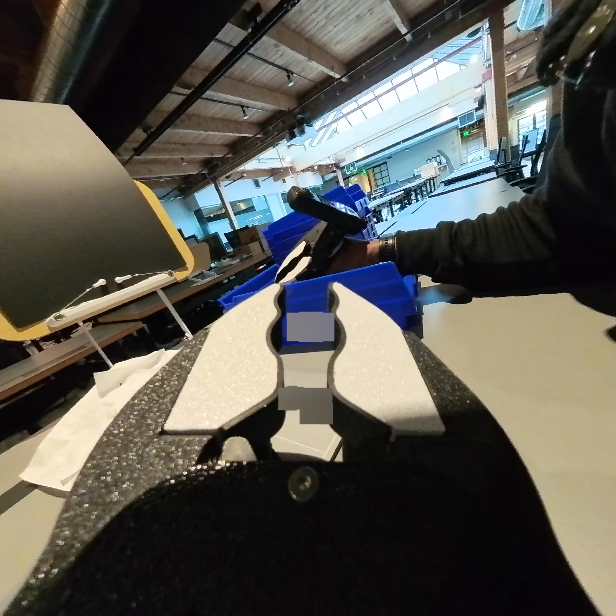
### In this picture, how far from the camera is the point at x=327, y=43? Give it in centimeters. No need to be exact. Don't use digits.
four hundred thirty-three centimetres

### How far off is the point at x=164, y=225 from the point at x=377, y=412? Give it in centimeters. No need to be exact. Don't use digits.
sixty-four centimetres

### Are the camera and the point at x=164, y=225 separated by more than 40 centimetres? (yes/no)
yes

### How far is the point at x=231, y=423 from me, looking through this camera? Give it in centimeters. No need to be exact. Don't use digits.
six centimetres

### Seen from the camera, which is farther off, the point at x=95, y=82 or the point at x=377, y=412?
the point at x=95, y=82

